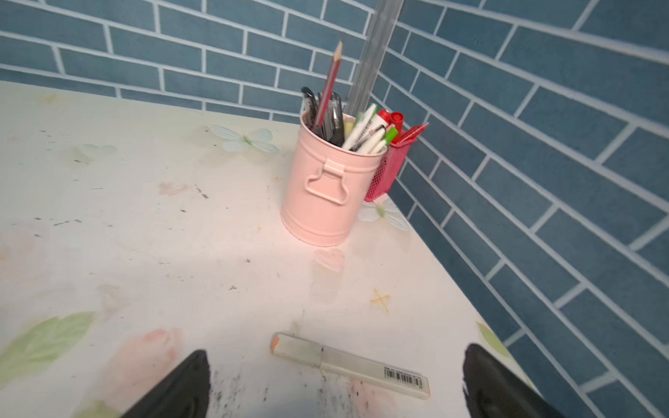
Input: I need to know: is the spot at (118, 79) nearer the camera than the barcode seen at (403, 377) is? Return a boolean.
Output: false
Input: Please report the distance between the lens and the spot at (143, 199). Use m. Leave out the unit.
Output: 0.272
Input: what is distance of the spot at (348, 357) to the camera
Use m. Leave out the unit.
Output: 0.210
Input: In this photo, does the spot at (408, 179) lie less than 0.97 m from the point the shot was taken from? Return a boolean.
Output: true
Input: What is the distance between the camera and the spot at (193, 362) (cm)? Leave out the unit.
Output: 8.5
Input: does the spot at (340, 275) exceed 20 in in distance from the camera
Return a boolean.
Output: false
